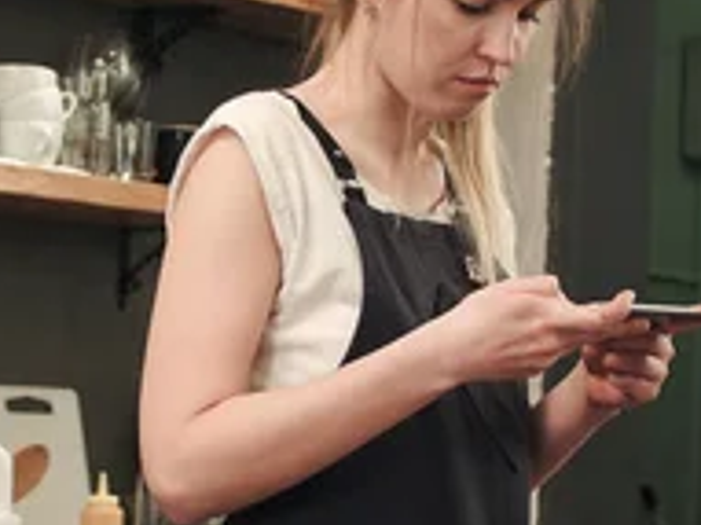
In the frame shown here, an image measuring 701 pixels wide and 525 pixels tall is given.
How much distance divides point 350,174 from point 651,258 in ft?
13.8

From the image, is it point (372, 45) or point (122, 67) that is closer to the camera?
point (372, 45)

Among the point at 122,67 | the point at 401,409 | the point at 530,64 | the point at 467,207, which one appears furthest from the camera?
the point at 530,64

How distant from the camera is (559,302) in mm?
2040

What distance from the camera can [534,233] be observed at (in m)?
5.60

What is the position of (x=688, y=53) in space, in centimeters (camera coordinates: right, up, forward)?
(79, 49, 654)

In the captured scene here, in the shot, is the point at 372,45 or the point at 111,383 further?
the point at 111,383

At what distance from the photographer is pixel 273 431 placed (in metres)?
2.09

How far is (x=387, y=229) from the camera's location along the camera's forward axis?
92.1 inches

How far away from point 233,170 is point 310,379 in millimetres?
182

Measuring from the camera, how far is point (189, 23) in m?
4.87

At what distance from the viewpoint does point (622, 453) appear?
579 centimetres

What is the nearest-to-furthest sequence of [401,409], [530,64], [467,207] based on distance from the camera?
[401,409]
[467,207]
[530,64]

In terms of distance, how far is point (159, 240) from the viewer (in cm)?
495

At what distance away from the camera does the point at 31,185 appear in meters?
4.23

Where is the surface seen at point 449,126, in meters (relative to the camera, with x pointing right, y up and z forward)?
(0.09, 0.12, 2.47)

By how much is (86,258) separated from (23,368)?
0.85ft

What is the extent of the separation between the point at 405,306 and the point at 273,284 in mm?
135

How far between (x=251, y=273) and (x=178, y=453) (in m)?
0.17

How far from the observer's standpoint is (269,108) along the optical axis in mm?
2304

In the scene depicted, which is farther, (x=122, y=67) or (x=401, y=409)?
(x=122, y=67)

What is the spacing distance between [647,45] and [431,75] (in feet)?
11.6

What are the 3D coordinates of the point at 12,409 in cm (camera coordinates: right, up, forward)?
(-56, -24, 456)
